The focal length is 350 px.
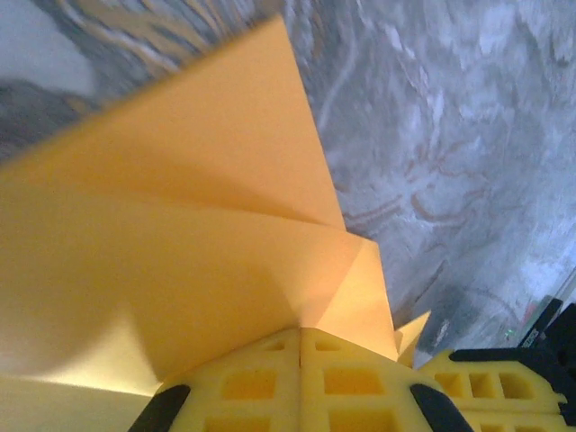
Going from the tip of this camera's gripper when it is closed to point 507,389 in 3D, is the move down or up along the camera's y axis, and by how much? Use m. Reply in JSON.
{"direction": "down", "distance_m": 0.033}

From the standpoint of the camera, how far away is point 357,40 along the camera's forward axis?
2.92 inches

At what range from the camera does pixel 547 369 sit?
0.443 ft

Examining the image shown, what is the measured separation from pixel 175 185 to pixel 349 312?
0.069 meters

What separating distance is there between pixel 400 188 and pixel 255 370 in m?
0.065

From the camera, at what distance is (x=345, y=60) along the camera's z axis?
74 millimetres

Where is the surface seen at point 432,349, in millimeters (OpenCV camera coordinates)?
(70, 66, 174)

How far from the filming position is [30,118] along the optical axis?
1.67 inches

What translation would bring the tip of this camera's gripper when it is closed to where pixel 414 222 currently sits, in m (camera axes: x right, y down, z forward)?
(0.039, -0.033, 0.025)

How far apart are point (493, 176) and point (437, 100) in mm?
71

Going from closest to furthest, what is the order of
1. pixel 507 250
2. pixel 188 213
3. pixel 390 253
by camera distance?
pixel 188 213
pixel 390 253
pixel 507 250

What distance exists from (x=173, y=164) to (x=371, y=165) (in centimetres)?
5.3

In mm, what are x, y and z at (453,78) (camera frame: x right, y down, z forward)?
(48, -41, 105)

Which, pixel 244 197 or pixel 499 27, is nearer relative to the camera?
pixel 244 197

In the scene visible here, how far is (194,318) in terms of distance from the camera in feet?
0.225

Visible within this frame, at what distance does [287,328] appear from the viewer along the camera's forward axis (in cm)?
8.8

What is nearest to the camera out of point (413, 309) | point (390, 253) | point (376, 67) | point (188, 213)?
point (188, 213)

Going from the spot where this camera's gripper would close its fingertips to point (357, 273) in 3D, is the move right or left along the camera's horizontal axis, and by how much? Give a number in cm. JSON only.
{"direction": "right", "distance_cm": 1.7}

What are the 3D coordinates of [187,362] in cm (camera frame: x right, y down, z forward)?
(-2.1, 2.9, 7.1)

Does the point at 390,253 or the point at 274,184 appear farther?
the point at 390,253

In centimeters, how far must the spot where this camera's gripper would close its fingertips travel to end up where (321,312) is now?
1.2

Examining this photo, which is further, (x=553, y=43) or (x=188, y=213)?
(x=553, y=43)

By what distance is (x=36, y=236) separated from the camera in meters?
0.046

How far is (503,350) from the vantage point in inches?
5.74

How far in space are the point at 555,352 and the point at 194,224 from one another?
174 mm

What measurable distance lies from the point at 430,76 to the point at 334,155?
0.133 ft

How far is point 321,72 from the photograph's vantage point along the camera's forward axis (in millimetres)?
71
